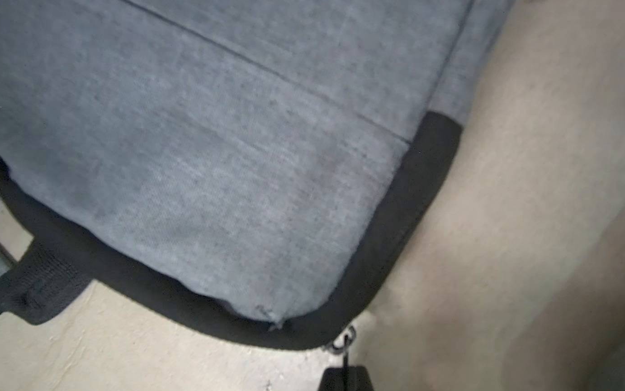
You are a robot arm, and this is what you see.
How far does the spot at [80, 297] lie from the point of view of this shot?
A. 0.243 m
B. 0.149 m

B

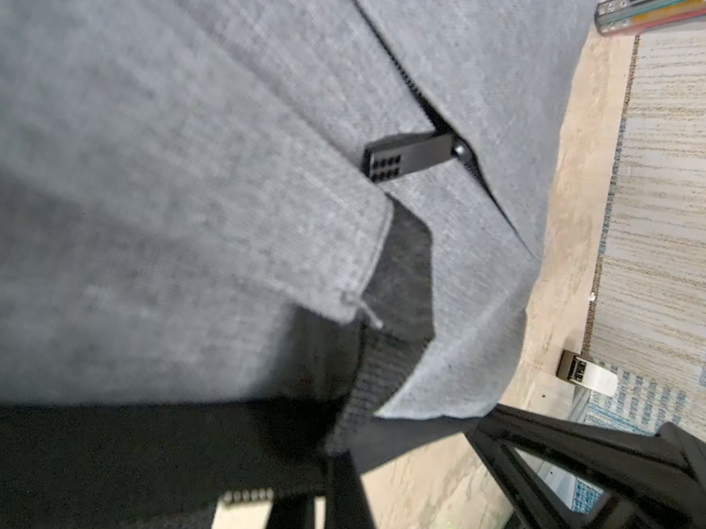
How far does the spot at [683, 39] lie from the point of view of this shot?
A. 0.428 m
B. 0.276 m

A

